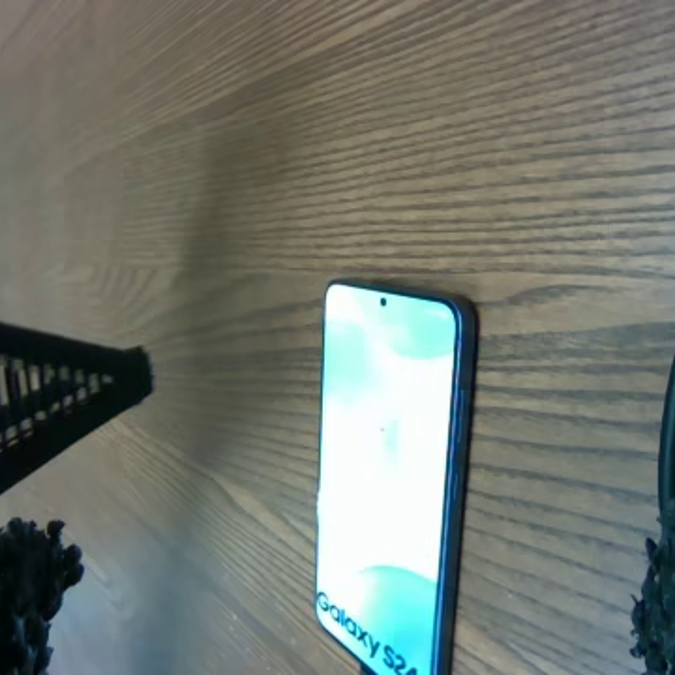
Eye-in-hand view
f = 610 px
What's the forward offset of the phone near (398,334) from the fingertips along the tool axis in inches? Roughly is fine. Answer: ~5 inches
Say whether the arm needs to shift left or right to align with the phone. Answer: right
